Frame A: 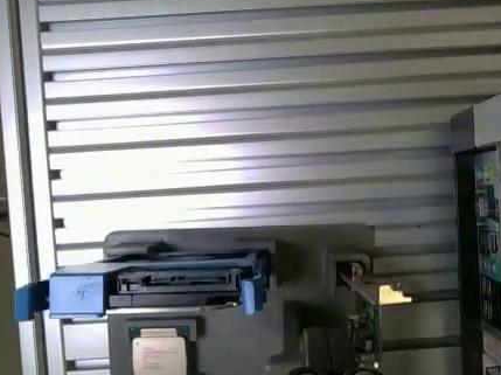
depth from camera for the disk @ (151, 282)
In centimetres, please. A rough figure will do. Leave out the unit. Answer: 23
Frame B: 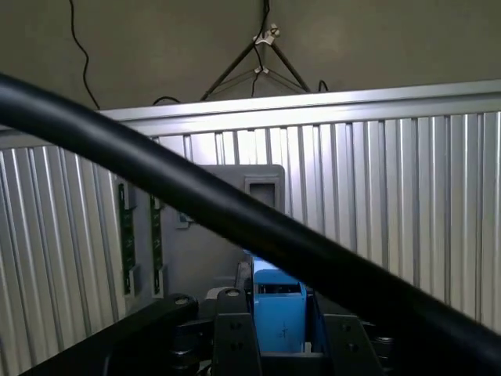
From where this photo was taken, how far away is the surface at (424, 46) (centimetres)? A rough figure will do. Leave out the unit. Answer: 119
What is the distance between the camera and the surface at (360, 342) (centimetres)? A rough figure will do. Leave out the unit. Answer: 8
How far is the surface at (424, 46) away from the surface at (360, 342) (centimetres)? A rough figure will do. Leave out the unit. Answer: 142
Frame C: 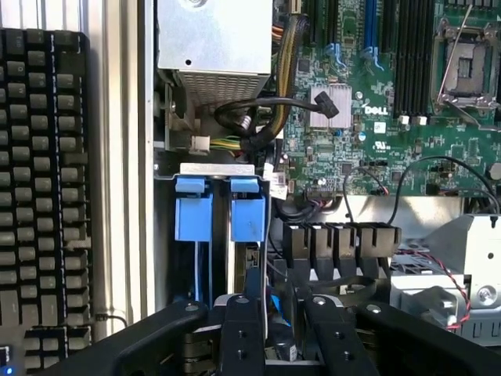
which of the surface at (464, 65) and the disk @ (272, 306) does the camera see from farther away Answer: surface at (464, 65)
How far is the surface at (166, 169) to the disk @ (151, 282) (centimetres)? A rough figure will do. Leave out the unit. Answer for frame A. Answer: 17
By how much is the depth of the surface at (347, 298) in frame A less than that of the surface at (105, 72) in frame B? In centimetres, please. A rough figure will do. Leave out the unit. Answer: 82
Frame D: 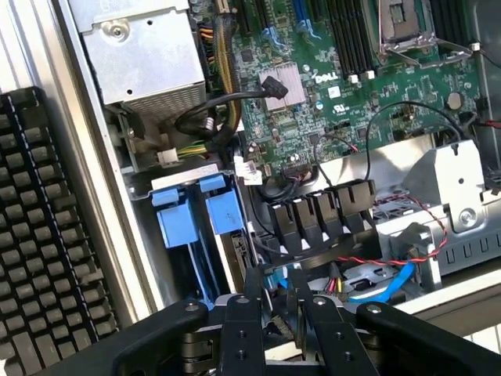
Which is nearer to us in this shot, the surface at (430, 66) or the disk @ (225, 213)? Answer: disk @ (225, 213)
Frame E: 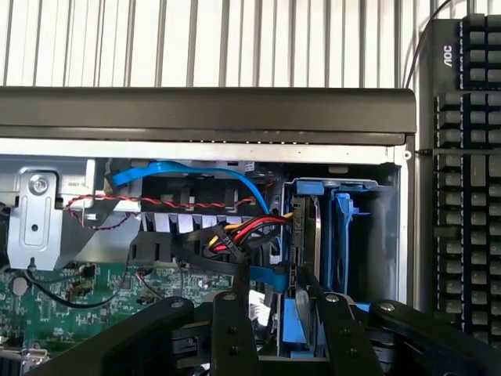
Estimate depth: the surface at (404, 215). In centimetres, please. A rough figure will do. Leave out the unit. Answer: 17
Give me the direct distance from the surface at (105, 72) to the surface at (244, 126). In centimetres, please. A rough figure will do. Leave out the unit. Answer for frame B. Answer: 105
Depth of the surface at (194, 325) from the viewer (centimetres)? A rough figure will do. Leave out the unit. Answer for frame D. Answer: 10
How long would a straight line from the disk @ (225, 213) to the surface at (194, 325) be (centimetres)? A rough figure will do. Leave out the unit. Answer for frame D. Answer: 12
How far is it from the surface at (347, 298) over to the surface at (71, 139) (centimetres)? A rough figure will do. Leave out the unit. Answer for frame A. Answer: 26
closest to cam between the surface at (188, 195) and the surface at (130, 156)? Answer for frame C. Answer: surface at (188, 195)
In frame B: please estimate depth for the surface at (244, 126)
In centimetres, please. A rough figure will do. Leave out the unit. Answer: 38
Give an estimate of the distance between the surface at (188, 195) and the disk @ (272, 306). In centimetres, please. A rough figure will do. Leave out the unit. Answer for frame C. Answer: 12
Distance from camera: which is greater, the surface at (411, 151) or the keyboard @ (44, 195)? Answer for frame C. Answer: surface at (411, 151)
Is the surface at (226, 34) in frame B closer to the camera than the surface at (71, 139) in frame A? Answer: No.
